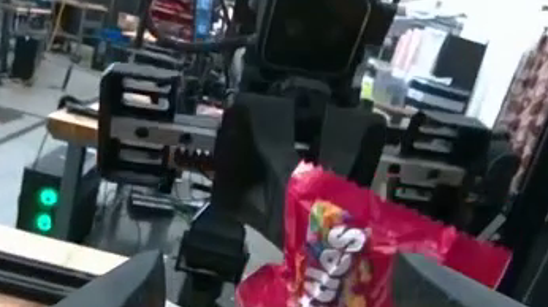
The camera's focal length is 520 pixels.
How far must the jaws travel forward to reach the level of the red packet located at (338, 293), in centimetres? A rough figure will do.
4
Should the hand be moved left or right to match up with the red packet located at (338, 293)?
right
